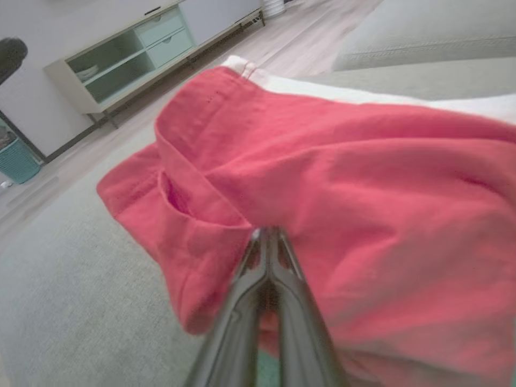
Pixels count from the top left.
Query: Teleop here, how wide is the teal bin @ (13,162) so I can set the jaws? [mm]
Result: 210 mm or so.
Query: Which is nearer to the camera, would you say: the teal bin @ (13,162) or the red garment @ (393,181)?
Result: The red garment is closer.
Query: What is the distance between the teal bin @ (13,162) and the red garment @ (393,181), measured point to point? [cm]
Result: It's about 235.9 cm.
